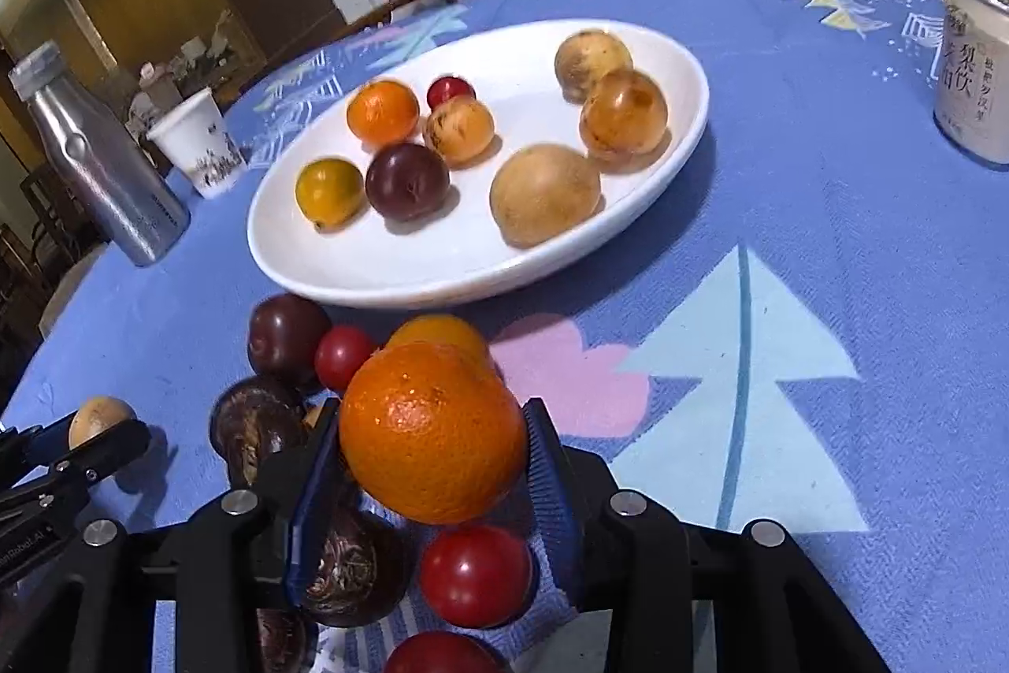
How far is it from the plate near column 457, row 258 over to the red tomato near column 474, row 570? Roughly 134mm
Set the gripper width for the orange fruit near column 431, row 428: how wide is it? Roughly 44mm
which one closer to camera, the orange fruit near column 431, row 428 or the plate? The orange fruit
